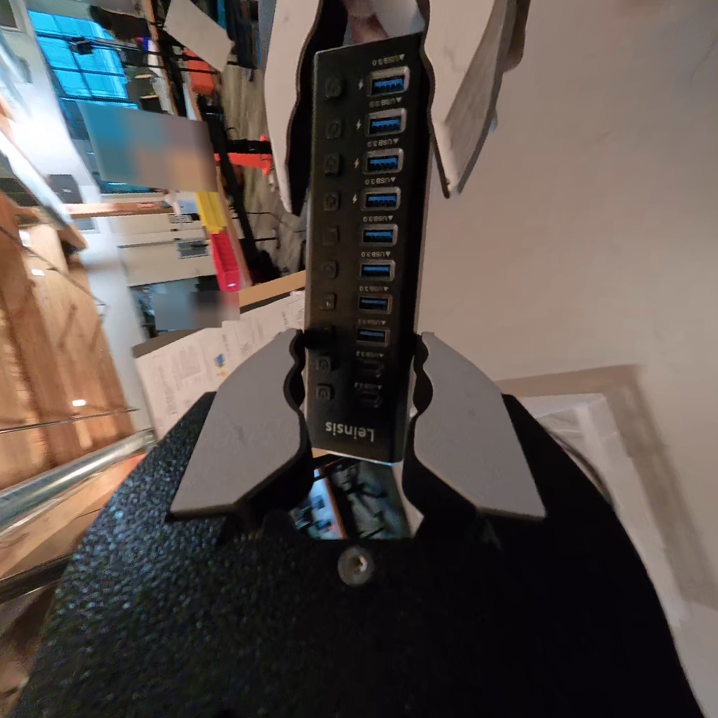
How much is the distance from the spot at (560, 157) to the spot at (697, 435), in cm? ~26.2 centimeters
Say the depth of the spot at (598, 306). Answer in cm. ~27.9 centimeters
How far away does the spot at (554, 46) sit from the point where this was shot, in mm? ~256 millimeters
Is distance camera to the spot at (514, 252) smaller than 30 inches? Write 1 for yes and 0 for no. 1
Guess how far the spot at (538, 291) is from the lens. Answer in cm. ~32.4 centimeters
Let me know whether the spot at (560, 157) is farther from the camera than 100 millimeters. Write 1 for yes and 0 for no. 1
